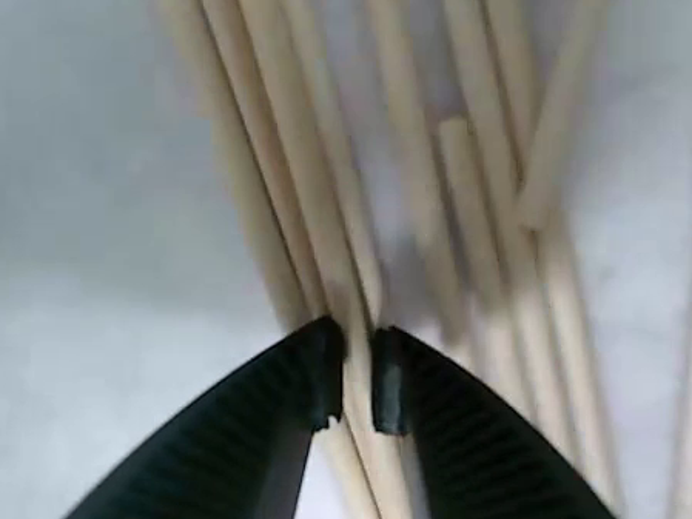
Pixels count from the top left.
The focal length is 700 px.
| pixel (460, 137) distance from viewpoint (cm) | 13 |
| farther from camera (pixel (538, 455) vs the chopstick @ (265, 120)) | chopstick @ (265, 120) |
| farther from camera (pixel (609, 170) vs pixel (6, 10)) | pixel (609, 170) |
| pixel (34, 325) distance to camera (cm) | 14 |
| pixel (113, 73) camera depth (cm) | 12 |
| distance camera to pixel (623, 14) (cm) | 12 |
